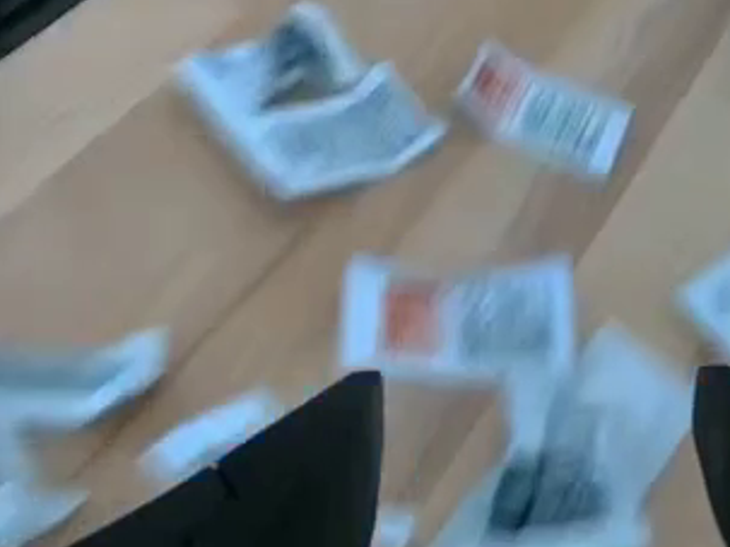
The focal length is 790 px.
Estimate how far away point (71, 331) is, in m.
0.202
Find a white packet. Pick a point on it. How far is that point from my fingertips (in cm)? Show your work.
Where the fingertips would meet: pixel (541, 393), depth ≈ 10.9 cm
White packet: pixel (531, 107), depth ≈ 26.0 cm
Forward = object depth - fingertip depth = 26.0 - 10.9 = 15.1 cm
Right of the fingertips ≈ 1.1 cm
Down from the fingertips ≈ -6.9 cm
Straight-line distance = √(forward² + right² + down²) = √(15.1² + 1.1² + (-6.9)²) = 16.6 cm
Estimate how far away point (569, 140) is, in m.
0.256
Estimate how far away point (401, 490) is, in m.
0.193
